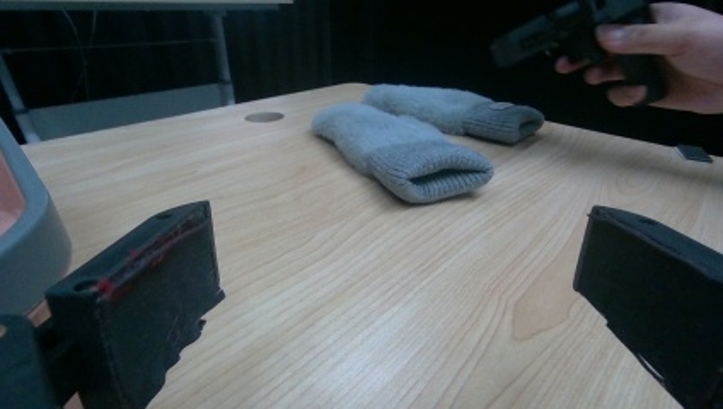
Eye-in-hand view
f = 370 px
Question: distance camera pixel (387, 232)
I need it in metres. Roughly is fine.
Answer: Roughly 0.24m.

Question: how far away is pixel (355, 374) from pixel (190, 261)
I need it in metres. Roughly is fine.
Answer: About 0.10m, straight-line.

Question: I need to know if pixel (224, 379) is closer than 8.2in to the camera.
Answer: Yes.

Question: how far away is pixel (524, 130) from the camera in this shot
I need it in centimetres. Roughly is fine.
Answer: Roughly 40cm from the viewpoint.

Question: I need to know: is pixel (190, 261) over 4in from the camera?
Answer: No.

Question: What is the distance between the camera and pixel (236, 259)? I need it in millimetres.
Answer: 216mm or so.

